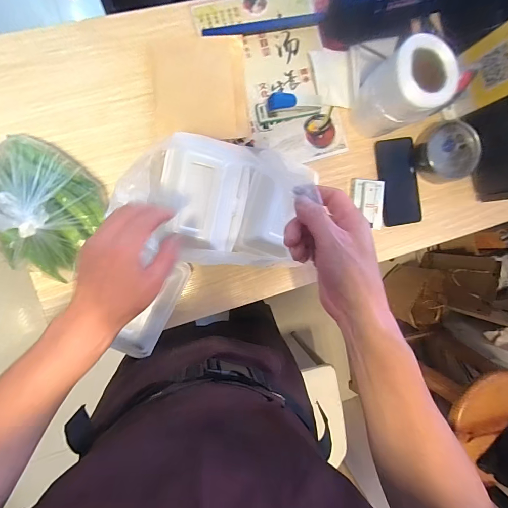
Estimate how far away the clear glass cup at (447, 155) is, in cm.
59.6
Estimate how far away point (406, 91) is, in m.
0.476
